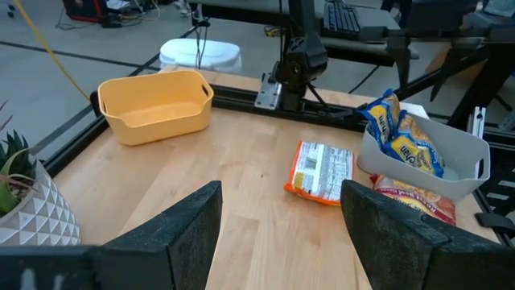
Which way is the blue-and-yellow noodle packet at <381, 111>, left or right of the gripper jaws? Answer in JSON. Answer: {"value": "right"}
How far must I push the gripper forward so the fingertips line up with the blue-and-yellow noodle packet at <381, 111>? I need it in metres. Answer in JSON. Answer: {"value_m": 0.351}
